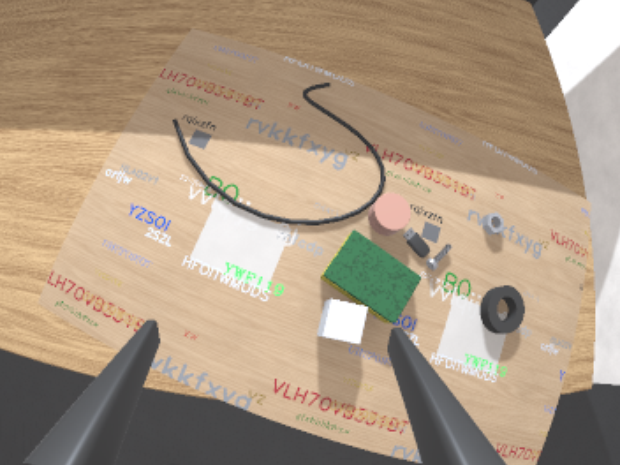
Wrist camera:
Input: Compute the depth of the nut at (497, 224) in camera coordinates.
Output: About 0.464 meters
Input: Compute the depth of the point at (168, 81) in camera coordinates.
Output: About 0.457 meters
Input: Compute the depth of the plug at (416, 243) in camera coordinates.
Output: About 0.439 meters
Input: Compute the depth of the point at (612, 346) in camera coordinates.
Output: About 0.516 meters
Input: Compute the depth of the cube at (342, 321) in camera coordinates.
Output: About 0.374 meters
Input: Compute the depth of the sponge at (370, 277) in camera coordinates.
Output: About 0.401 meters
